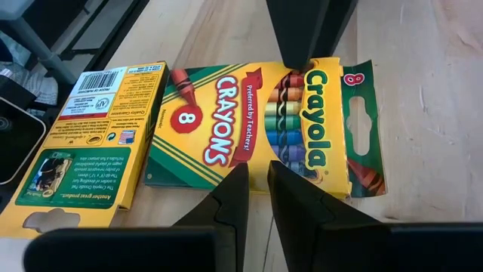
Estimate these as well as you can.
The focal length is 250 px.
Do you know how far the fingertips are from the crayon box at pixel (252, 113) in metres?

0.033

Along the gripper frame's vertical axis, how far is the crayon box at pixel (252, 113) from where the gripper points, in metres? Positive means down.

-0.022

